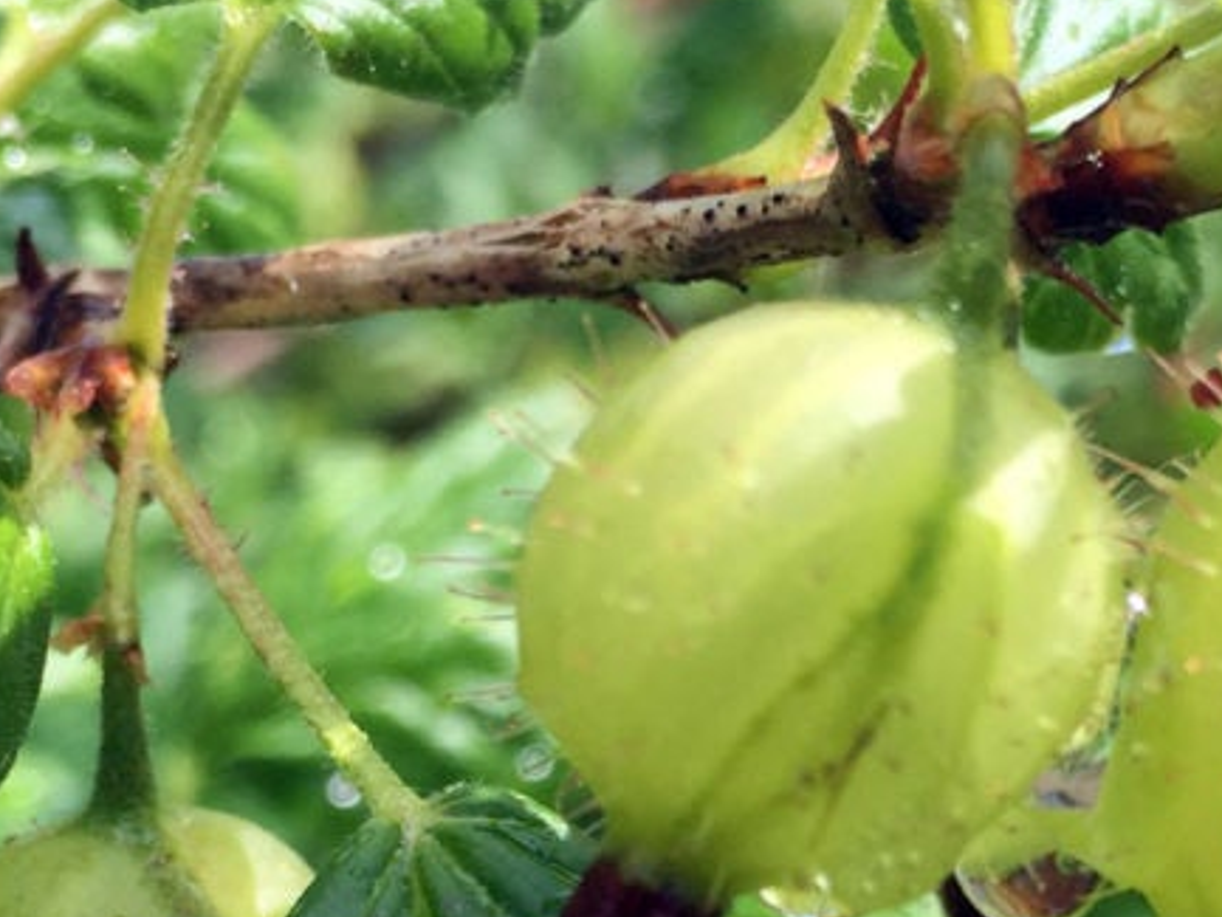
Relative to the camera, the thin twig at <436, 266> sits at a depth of 0.13 m.
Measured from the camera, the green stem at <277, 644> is 0.12 m away.
